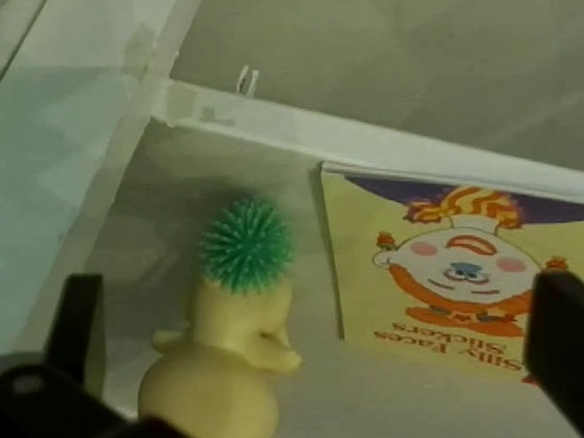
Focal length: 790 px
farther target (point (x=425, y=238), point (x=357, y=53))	point (x=357, y=53)
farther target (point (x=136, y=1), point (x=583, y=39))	point (x=583, y=39)
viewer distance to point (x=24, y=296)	8.4 inches
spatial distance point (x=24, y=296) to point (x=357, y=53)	18.3 inches
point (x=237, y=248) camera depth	12.2 inches
